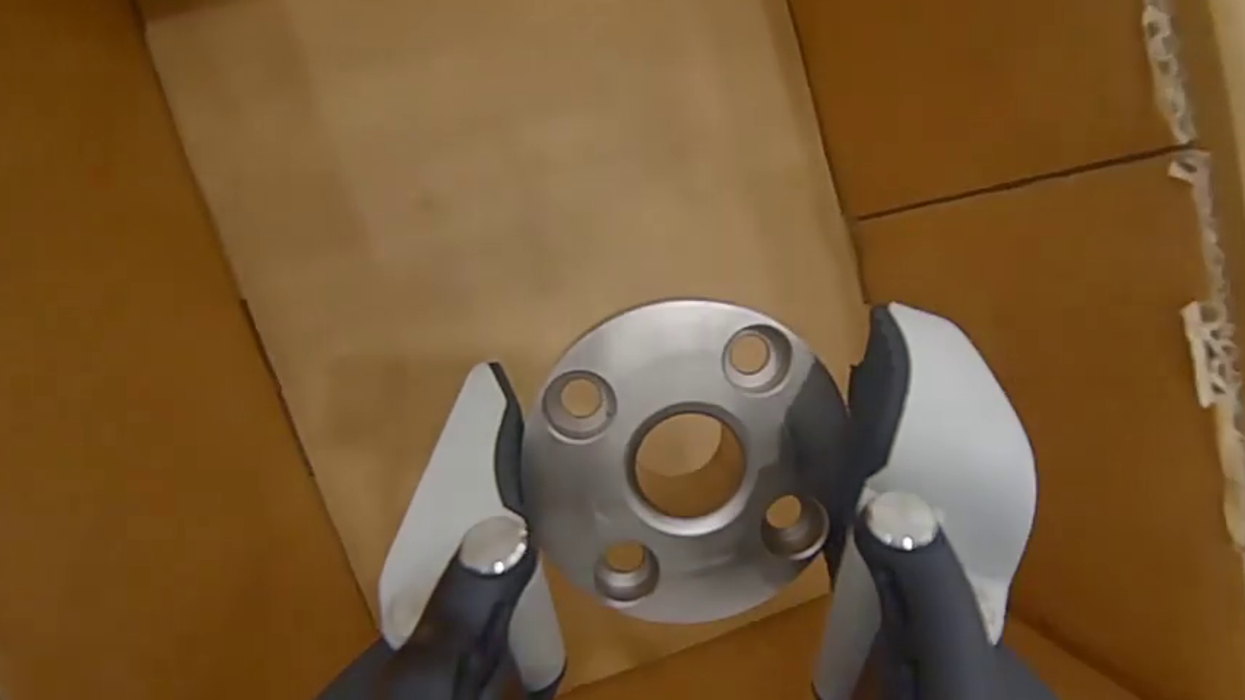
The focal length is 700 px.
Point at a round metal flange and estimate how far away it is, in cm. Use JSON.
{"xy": [653, 364], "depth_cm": 11.0}
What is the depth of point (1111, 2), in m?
0.136
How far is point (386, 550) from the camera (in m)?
0.253
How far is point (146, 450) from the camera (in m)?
0.159
